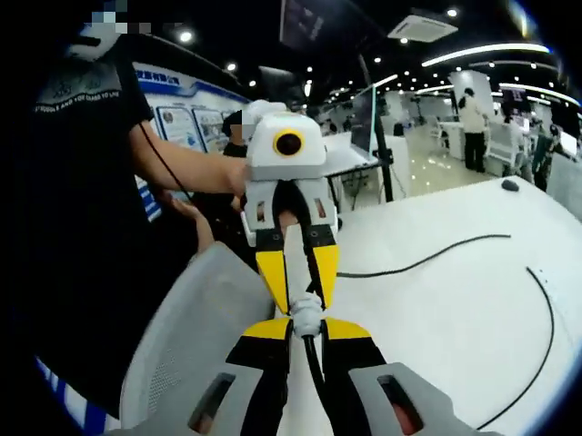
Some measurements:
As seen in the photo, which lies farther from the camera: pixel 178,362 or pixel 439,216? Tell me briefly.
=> Pixel 439,216 is the more distant one.
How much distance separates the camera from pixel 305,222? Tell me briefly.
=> About 6.9 inches from the camera.
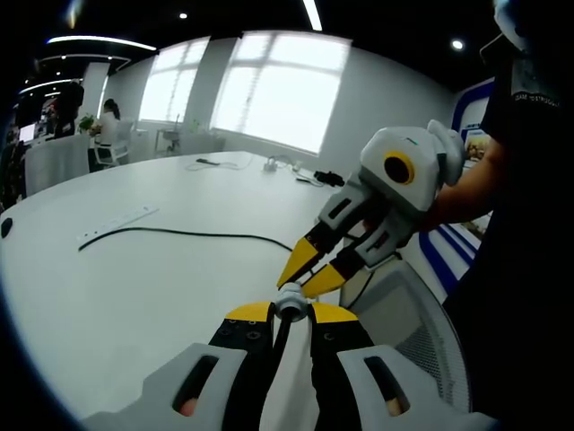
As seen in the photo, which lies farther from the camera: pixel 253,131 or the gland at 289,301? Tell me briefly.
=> Pixel 253,131 is the more distant one.
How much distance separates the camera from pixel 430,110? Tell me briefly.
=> About 61.6 inches from the camera.
